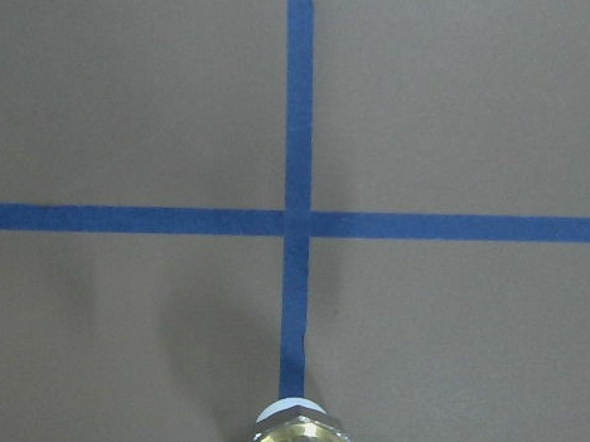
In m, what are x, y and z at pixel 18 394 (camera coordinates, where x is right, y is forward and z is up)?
(-0.115, 0.243, -0.072)

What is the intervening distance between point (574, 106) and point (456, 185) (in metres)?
0.06

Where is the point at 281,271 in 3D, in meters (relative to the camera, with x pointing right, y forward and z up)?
(-0.006, 0.248, -0.021)

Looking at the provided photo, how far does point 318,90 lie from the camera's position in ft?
0.80

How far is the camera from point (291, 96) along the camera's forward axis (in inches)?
9.63

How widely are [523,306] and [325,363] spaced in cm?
9.0

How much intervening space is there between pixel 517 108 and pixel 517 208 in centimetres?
4.3

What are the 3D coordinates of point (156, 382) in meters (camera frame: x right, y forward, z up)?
(-0.058, 0.247, -0.068)

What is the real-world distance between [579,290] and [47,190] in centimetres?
23.1

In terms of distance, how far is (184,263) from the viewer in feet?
0.80

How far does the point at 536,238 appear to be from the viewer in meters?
0.25

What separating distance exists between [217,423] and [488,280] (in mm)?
132

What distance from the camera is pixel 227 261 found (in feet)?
0.81

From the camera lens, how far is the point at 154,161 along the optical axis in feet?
0.79

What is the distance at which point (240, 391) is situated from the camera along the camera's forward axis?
0.25m

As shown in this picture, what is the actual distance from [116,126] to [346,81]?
0.10m

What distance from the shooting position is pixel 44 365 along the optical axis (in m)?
0.24

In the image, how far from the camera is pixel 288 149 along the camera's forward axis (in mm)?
246

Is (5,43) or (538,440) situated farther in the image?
(538,440)
